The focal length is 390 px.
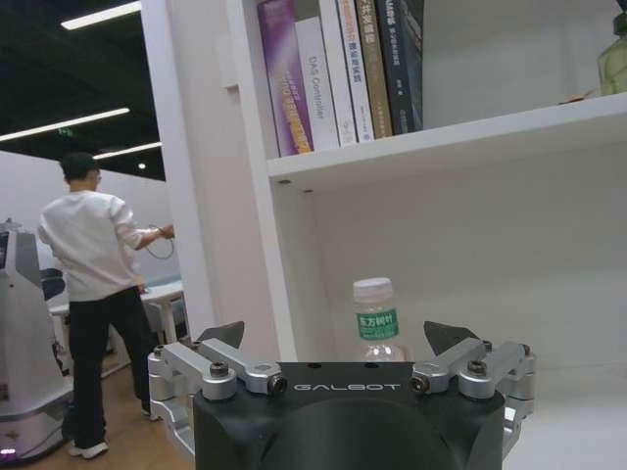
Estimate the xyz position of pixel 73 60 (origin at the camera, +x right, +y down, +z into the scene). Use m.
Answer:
(-2.976, -2.212, 4.692)

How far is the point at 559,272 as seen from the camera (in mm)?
577

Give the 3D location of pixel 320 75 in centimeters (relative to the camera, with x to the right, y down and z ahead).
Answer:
(0.5, -19.3, 45.1)

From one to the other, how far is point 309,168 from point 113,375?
12.222ft

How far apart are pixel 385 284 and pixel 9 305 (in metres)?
2.433

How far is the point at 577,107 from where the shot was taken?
353 mm

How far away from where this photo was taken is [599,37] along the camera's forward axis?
55.7 cm

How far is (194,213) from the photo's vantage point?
68.1cm

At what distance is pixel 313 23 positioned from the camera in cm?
45.0

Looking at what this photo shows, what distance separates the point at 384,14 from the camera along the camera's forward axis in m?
0.430

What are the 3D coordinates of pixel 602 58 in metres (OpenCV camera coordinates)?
(0.361, -0.229, 0.483)

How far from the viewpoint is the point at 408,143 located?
382 mm

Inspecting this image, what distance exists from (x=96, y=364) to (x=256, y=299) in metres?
1.817

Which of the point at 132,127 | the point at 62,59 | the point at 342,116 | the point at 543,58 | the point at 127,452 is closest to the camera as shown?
the point at 342,116

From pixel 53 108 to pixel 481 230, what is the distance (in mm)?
7013

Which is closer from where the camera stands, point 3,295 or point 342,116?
point 342,116

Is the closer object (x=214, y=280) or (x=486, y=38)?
(x=486, y=38)

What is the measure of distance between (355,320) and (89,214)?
6.049 feet

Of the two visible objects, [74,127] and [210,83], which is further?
[74,127]

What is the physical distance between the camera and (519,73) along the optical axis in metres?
0.578

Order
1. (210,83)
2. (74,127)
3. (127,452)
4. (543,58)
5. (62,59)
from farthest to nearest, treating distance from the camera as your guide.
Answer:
(74,127) > (62,59) > (127,452) > (210,83) > (543,58)

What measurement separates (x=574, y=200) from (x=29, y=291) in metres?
2.604

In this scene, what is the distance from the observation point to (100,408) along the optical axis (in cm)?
204.9
